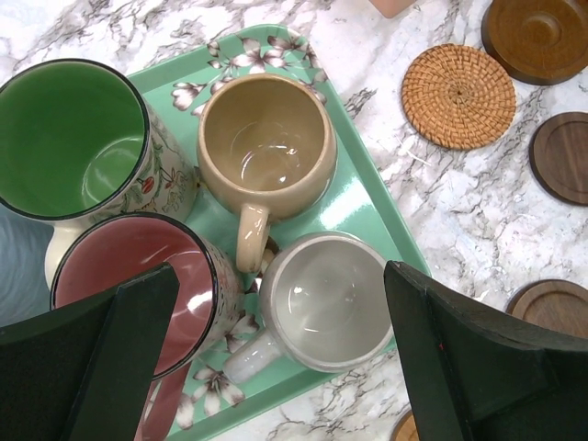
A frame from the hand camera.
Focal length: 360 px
To grab the mint-green tray at pixel (358, 207), do I steer left or right? -> right
Which of the pink cup at pixel (123, 245) and the woven coaster at pixel (457, 92) is closer to the fingertips of the robot arm? -> the pink cup
How much farther forward along the tool axis is the mint-green tray at pixel (358, 207) than the fingertips? -> approx. 0.132 m
